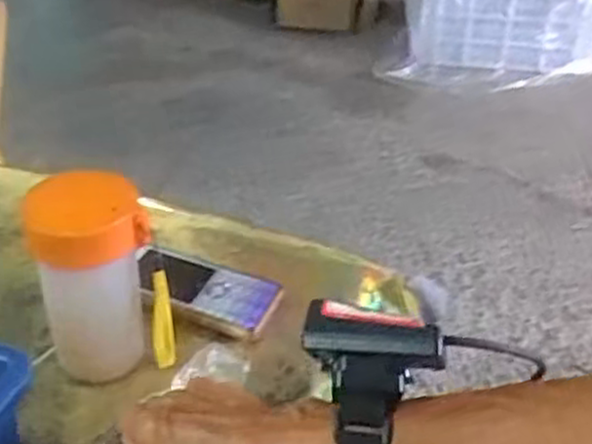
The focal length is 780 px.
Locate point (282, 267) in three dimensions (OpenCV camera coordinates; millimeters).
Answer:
(-11, 35, 612)

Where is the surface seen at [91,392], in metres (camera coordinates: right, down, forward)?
(-0.136, 0.114, 0.516)

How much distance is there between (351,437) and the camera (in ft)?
1.27

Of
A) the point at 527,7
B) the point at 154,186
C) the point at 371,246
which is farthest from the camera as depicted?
the point at 527,7

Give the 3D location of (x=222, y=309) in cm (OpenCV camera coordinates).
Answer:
(-5.3, 6.3, 56.3)

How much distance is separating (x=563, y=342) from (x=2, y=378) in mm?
1112

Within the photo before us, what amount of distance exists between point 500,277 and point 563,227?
0.733 feet

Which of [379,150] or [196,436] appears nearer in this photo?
[196,436]

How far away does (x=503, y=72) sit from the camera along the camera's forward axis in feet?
7.20

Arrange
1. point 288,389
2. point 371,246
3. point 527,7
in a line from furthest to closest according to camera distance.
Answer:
1. point 527,7
2. point 371,246
3. point 288,389

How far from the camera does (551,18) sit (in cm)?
215.8

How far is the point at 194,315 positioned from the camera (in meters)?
0.56

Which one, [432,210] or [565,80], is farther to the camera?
[565,80]

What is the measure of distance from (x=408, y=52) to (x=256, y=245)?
1.80m

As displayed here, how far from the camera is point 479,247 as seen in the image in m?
1.58

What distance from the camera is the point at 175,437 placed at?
1.353 feet

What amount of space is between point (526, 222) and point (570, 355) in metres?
0.40

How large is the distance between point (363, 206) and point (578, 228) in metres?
0.43

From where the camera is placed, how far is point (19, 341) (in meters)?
0.55

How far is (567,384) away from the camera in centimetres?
38.2

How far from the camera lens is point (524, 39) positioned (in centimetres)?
218.1

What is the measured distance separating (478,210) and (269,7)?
45.61 inches

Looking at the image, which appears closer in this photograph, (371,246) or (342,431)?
(342,431)
